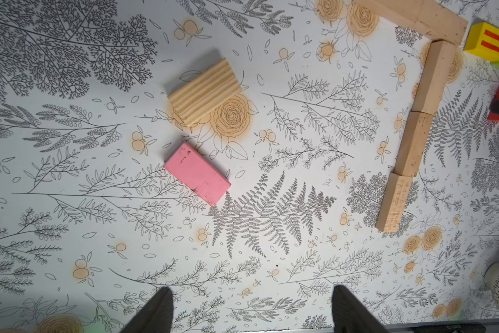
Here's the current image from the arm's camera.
Q1. From this photo, how wide is the pink block at pixel (185, 165)?
A1. approx. 0.029 meters

Q2. Give the true size of the ridged tan block at pixel (205, 93) along its longest axis.
A2. approx. 0.060 meters

Q3. Checking: how far is the pink block at pixel (185, 165) from my camera right now?
A3. approx. 0.206 meters

Q4. how long is the pink block at pixel (185, 165) actually, not in the image
A4. approx. 0.059 meters

Q5. Range to the ridged tan block at pixel (205, 93)?
A5. approx. 0.196 meters

